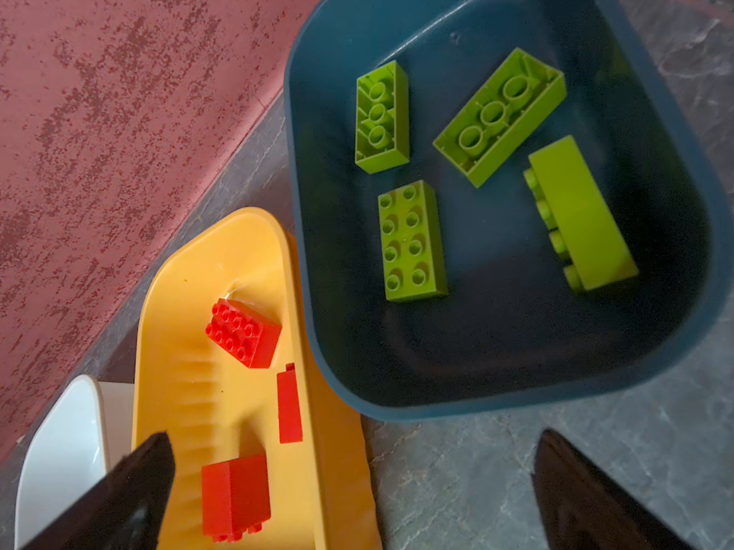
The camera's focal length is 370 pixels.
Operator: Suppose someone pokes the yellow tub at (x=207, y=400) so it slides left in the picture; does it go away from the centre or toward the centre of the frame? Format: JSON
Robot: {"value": "away from the centre"}
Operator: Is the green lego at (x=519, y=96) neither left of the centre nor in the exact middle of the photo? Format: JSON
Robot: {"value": "yes"}
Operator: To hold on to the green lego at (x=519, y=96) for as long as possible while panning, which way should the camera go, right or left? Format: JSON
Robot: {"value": "right"}
